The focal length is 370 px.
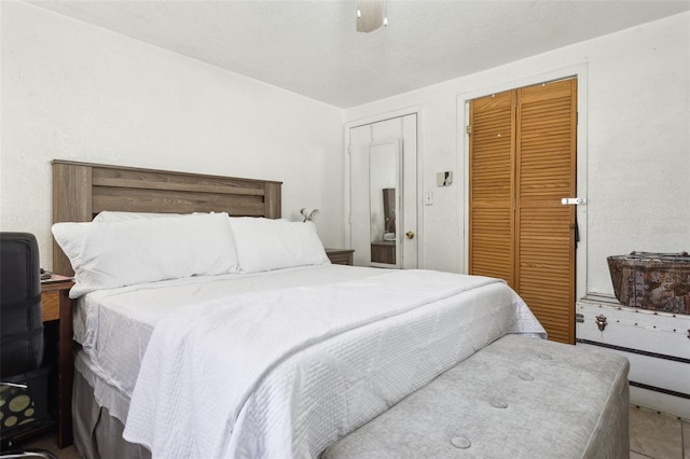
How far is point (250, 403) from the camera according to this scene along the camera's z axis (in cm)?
87

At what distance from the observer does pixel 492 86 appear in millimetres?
3049

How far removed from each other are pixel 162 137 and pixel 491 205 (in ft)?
8.64

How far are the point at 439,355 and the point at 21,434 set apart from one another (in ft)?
6.75

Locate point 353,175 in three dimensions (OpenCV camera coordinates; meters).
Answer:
(0.09, -0.61, 4.08)

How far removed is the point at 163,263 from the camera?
1990 millimetres

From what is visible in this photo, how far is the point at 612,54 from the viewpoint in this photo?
2490 mm

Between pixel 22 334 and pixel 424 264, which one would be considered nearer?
pixel 22 334

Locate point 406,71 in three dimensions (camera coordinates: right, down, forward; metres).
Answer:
(0.52, -1.34, 3.09)

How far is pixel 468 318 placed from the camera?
5.13ft

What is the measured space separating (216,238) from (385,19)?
5.08 feet

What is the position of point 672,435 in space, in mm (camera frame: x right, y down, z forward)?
(1670, 1054, 1866)

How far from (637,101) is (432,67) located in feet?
4.70

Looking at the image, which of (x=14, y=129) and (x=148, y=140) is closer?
(x=14, y=129)

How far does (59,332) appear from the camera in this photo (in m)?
1.78

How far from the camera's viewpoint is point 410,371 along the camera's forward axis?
122cm

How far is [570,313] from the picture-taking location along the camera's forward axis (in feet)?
8.74

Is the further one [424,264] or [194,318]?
[424,264]

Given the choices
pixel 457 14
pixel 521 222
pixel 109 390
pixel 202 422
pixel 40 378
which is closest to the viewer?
pixel 202 422

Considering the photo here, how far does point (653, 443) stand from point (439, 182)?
2.26 meters

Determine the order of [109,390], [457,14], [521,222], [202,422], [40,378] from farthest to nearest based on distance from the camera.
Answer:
[521,222]
[457,14]
[40,378]
[109,390]
[202,422]

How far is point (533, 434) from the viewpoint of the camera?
948mm

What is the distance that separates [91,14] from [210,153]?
3.62 ft
